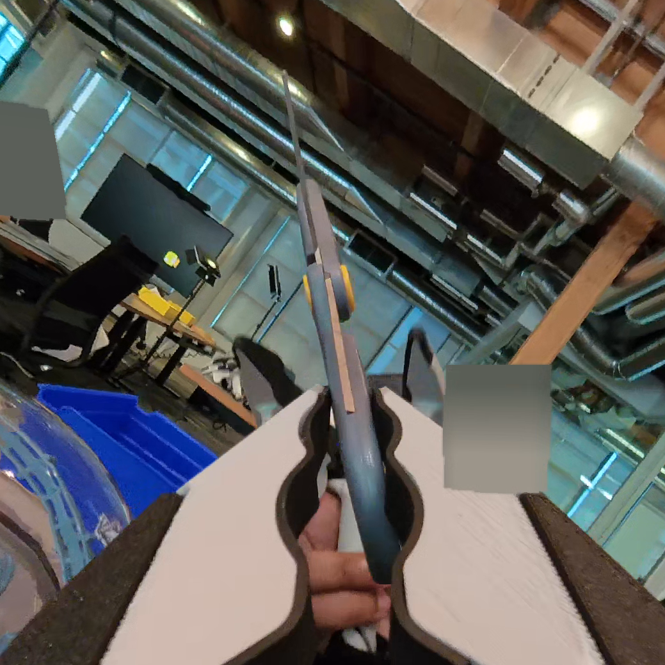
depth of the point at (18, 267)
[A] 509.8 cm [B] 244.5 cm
[B] 244.5 cm
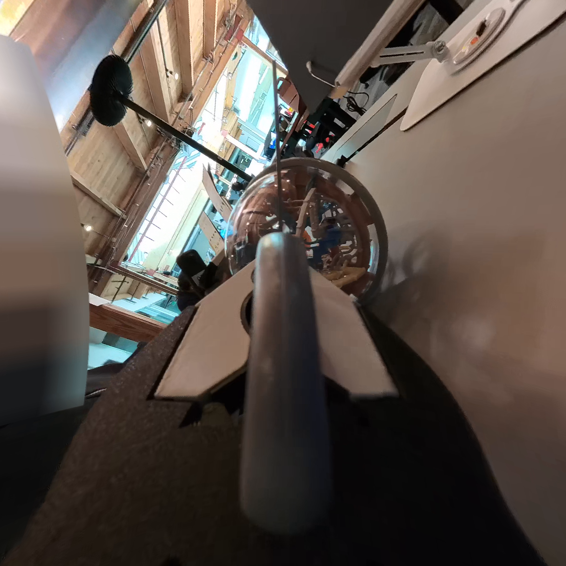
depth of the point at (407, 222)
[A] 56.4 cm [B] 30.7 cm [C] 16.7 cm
[B] 30.7 cm
